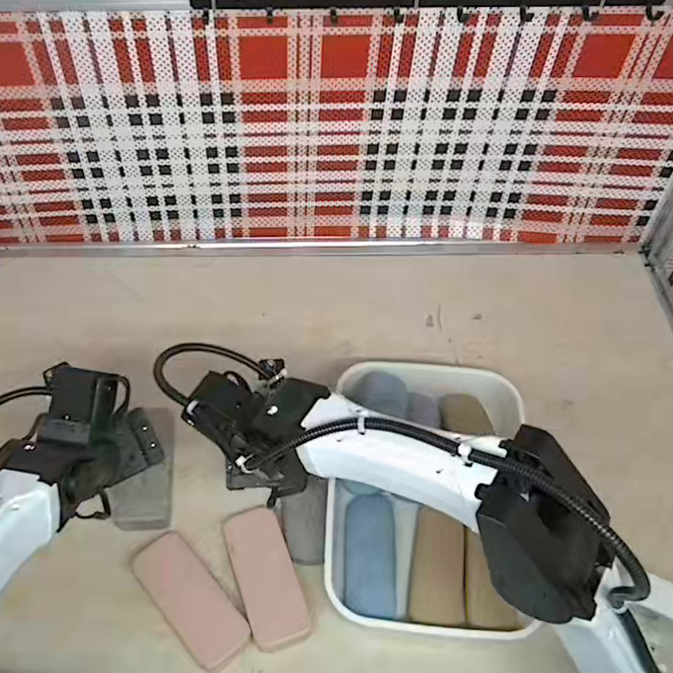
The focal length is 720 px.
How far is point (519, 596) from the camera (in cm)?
54.4
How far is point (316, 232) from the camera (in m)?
1.294
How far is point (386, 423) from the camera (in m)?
0.601
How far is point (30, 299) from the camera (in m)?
1.178
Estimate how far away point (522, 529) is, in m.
0.509
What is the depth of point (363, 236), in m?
1.273
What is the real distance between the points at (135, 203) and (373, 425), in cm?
75.6
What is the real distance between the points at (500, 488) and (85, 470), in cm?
35.3
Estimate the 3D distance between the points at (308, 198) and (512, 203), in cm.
34.8
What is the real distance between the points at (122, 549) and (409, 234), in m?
0.717
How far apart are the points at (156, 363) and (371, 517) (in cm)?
34.5
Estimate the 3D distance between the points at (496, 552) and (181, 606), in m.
0.453
